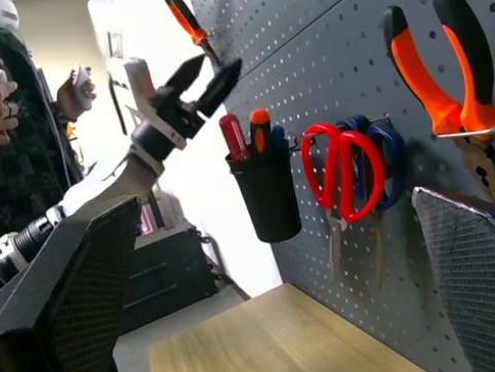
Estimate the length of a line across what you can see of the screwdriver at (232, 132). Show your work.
True size ≈ 5.4 cm
Endpoints: (226, 114), (242, 159)
Apparent size = √((242 - 226)² + (159 - 114)²) = 48 px
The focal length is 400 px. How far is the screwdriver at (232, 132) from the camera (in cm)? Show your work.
Depth = focal length × true size / apparent size = 400 × 5.4 / 48 = 45.0 cm
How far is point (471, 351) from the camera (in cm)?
8.2
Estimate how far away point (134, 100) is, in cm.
39.6
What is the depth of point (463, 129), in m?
0.236
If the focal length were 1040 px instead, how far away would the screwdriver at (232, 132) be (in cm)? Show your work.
Depth = focal length × true size / apparent size = 1040 × 5.4 / 48 = 117.0 cm
